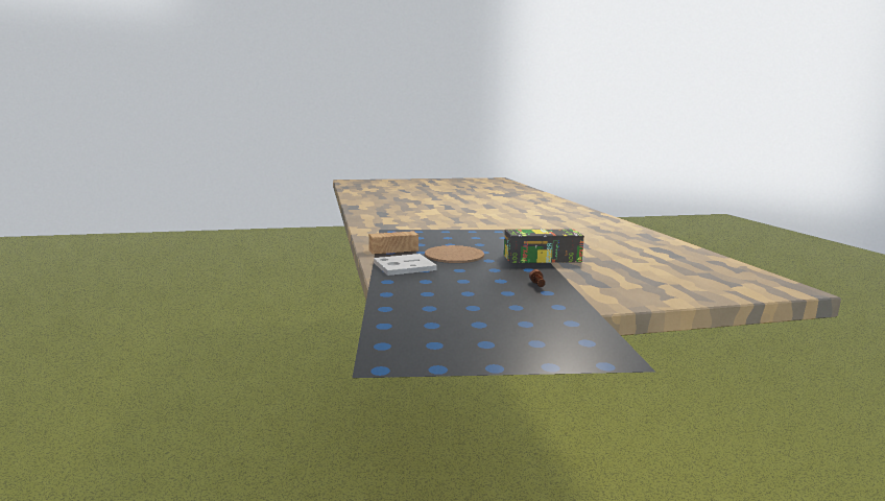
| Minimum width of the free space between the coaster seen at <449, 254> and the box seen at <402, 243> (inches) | 0.6 |
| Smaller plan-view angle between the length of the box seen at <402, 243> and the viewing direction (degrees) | 71 |
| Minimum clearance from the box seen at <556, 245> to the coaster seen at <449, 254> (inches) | 1.3 |
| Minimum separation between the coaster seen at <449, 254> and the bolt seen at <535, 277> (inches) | 5.0 |
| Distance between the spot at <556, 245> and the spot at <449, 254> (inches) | 7.0 |
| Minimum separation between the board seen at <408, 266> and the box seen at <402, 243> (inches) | 1.8 |
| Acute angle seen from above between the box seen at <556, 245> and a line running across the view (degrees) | 6 |
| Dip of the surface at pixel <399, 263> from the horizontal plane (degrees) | 2 |
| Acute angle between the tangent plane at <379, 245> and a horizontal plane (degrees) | 90 |
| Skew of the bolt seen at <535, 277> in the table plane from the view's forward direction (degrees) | 4 |
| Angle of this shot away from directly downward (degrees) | 75 |
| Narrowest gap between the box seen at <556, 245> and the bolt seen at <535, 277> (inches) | 3.8 |
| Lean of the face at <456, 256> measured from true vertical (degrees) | 89 |
